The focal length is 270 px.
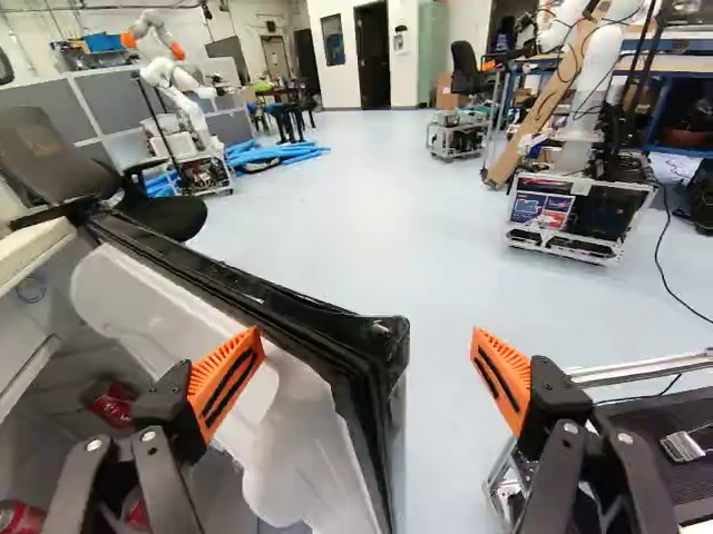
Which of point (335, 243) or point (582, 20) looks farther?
point (335, 243)

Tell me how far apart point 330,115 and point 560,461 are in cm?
823.6

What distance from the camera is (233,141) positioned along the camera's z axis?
143.17 inches

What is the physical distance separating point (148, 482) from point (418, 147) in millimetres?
4107

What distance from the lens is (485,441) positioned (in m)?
0.78

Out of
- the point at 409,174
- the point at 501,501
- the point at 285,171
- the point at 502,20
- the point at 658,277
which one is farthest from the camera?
the point at 502,20

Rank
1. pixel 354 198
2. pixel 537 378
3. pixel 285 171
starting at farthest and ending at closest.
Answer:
pixel 285 171 → pixel 354 198 → pixel 537 378

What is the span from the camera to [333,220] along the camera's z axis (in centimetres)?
209.9

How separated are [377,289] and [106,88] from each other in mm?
3473

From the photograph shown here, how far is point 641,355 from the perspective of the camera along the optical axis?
983mm

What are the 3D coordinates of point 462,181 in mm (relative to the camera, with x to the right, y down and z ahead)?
(914, -926, 2531)

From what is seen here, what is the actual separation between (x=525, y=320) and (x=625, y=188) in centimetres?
73.4

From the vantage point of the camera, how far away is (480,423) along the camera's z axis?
0.83 metres

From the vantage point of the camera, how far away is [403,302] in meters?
1.30

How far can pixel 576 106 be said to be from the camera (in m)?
1.19

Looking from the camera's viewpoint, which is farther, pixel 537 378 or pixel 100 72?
pixel 100 72

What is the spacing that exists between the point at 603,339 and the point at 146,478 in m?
1.41

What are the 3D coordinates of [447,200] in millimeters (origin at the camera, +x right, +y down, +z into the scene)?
(669, -652, 2216)

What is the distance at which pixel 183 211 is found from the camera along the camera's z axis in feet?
4.30

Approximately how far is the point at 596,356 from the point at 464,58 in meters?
3.74

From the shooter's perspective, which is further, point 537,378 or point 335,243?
point 335,243

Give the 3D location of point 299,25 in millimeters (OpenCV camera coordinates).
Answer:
(-1770, -6605, 6754)

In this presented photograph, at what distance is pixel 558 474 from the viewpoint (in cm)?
8.7
